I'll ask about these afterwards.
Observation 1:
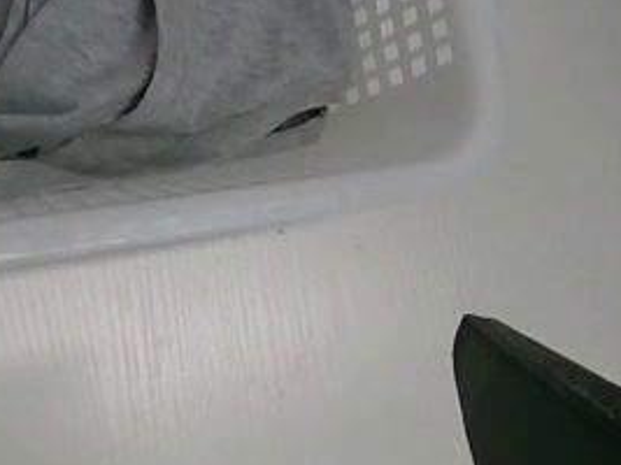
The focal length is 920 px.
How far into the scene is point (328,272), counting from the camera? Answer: 426 mm
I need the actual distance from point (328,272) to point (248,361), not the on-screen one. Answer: 57 mm
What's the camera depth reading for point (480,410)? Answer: 142 mm
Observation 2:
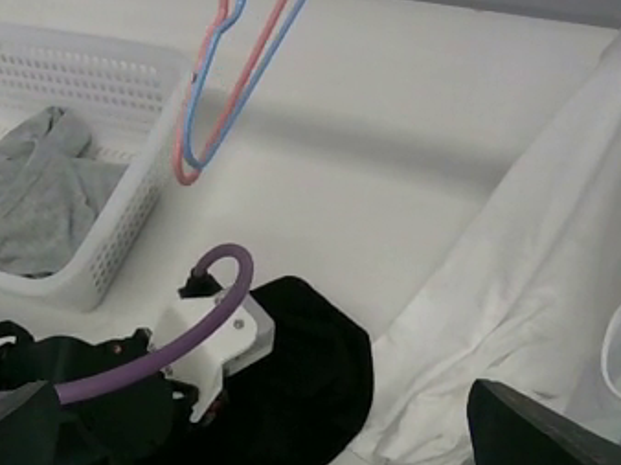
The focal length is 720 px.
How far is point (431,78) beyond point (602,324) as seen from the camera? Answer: 396 mm
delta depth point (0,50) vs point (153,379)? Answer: 383 mm
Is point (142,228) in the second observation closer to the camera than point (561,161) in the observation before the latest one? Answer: nope
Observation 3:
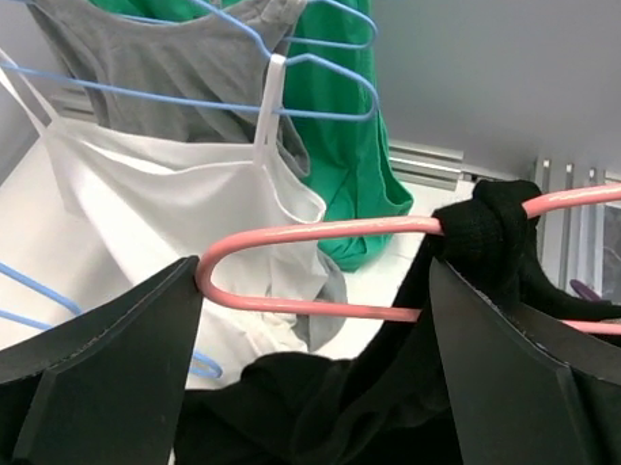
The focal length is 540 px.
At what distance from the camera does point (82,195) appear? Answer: 493 mm
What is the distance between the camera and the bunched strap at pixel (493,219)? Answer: 139 mm
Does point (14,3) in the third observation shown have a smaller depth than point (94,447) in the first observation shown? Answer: nope
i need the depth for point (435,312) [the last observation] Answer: 150 mm
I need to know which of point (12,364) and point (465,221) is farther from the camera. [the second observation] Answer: point (465,221)
